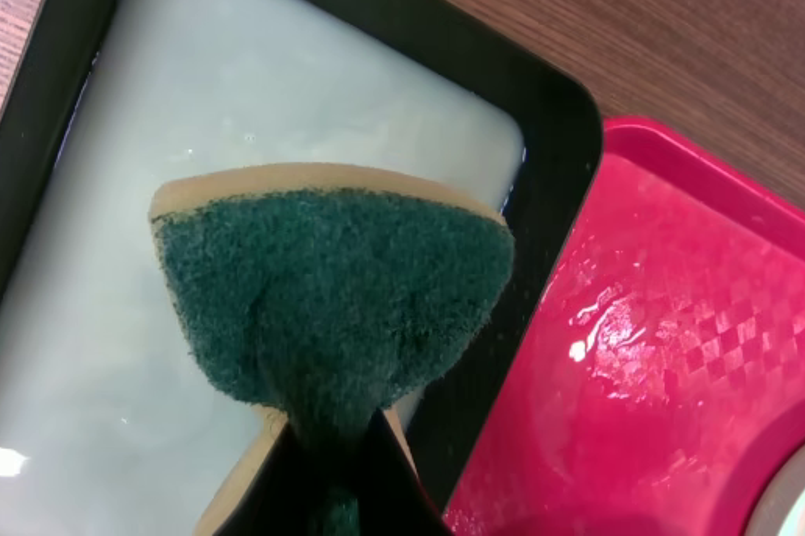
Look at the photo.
Prompt: Left or right of the gripper: the red tray at (670, 390)?
Response: right

Prompt: To center the green scouring sponge at (336, 264) on the gripper's axis, what sideways and vertical motion is required (m)?
Response: 0.001 m to the right and 0.040 m up

